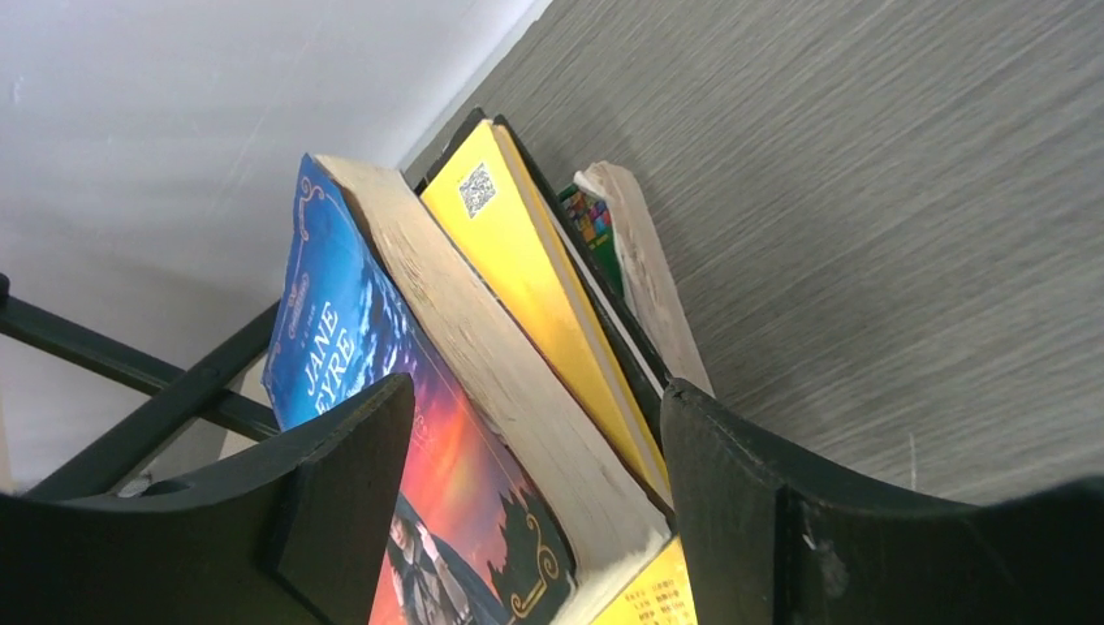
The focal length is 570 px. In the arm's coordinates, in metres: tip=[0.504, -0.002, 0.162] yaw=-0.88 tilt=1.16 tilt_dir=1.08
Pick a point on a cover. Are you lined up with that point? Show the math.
Cover: at (477, 567)
Spot straight below the gripper: (624, 389)
Error right in the picture ≈ -0.035 m
Error up in the picture ≈ -0.054 m
Picture right, in the arm's axes = (cos(yaw), sin(yaw)) = (cos(-0.88), sin(-0.88)) = (0.637, -0.771)
Picture up, in the arm's axes = (-sin(yaw), cos(yaw)) = (0.771, 0.637)
Move = error right × picture right + error up × picture up = -0.035 × (0.637, -0.771) + (-0.054) × (0.771, 0.637) = (-0.064, -0.007) m
New position = tip + move = (0.504, -0.002) + (-0.064, -0.007) = (0.440, -0.009) m
Length of the move = √((-0.064)² + (-0.007)²) = 0.064 m
Lined up (within 0.02 m)? 0.064 ≥ 0.02, so no
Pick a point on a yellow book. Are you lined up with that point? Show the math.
Yellow book: at (484, 202)
Spot straight below the gripper: (624, 389)
Error right in the picture ≈ -0.060 m
Error up in the picture ≈ 0.075 m
Picture right, in the arm's axes = (cos(yaw), sin(yaw)) = (cos(-0.88), sin(-0.88)) = (0.637, -0.771)
Picture up, in the arm's axes = (-sin(yaw), cos(yaw)) = (0.771, 0.637)
Move = error right × picture right + error up × picture up = -0.060 × (0.637, -0.771) + 0.075 × (0.771, 0.637) = (0.020, 0.094) m
New position = tip + move = (0.504, -0.002) + (0.020, 0.094) = (0.524, 0.092) m
Length of the move = √(0.020² + 0.094²) = 0.096 m
Lined up (within 0.02 m)? 0.096 ≥ 0.02, so no
